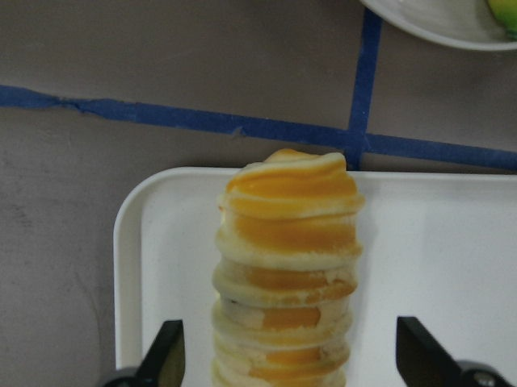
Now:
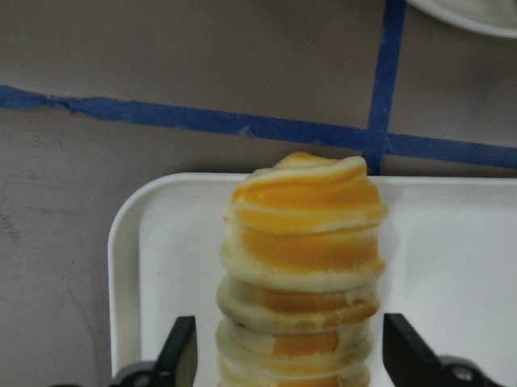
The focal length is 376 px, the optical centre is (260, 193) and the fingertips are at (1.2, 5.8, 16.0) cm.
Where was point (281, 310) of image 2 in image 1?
[269, 287]
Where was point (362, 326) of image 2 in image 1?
[341, 303]
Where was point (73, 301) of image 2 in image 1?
[79, 286]
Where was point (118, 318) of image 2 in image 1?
[122, 300]
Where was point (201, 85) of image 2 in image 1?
[199, 89]
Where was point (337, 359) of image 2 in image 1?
[319, 333]
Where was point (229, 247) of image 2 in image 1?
[224, 232]
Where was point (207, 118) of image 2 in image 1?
[204, 118]
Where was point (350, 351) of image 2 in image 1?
[330, 325]
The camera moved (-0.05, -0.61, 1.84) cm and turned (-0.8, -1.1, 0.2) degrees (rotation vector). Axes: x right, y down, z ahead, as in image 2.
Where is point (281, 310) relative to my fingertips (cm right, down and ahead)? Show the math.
Same point in image 1: (269, 287)
Lens distortion: small
Without the rotation = (269, 287) rotated by (0.8, 1.1, -0.2) degrees = (277, 281)
Disparity in y = 281 - 310 = -29 px
Pixels from centre = 281 - 193 = 88 px
Depth = (focal length * move down - pixels from centre * move ahead) / disparity = (376 * (-0.61) - 88 * 1.84) / (-29) = (-229.36 - 161.92) / (-29) = -391.28 / (-29) = 13.5 cm
Right of the camera = (x - centre x) * depth / focal length = (281 - 260) * 13.5 / 376 = 0.8 cm
Down from the camera = (y - centre y) * depth / focal length = (310 - 193) * 13.5 / 376 = 4.2 cm
Offset = (right, down, depth) - fingertips = (0.8, 4.2, 13.5) - (1.2, 5.8, 16.0) = (-0.4, -1.6, -2.5) cm
Between the fingers? no
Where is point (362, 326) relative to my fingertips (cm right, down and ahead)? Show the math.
Same point in image 1: (341, 303)
Lens distortion: small
Without the rotation = (341, 303) rotated by (0.8, 1.1, -0.2) degrees = (349, 297)
Disparity in y = 297 - 326 = -29 px
Pixels from centre = 297 - 193 = 104 px
Depth = (focal length * move down - pixels from centre * move ahead) / disparity = (376 * (-0.61) - 104 * 1.84) / (-29) = (-229.36 - 191.36) / (-29) = -420.72 / (-29) = 14.5 cm
Right of the camera = (x - centre x) * depth / focal length = (362 - 260) * 14.5 / 376 = 3.9 cm
Down from the camera = (y - centre y) * depth / focal length = (326 - 193) * 14.5 / 376 = 5.1 cm
Offset = (right, down, depth) - fingertips = (3.9, 5.1, 14.5) - (1.2, 5.8, 16.0) = (2.7, -0.7, -1.5) cm
Between the fingers? maybe
